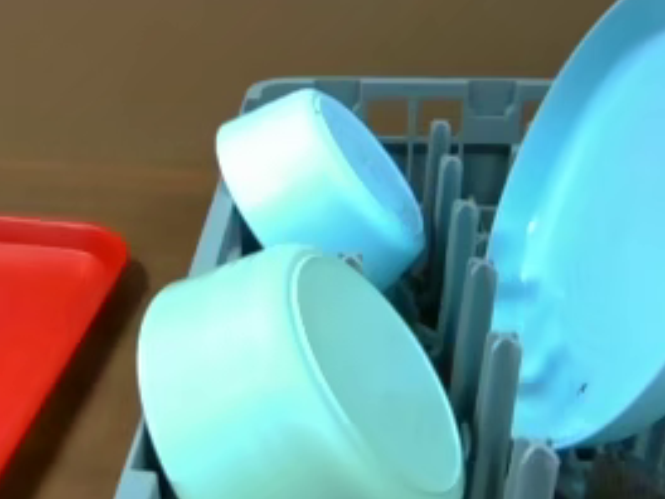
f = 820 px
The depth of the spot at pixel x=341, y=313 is 26 centimeters.
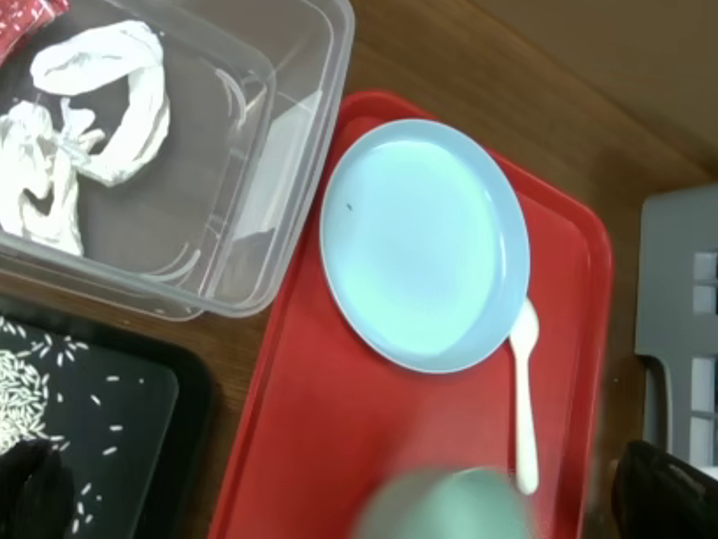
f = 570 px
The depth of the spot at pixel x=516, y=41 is 52 centimeters.
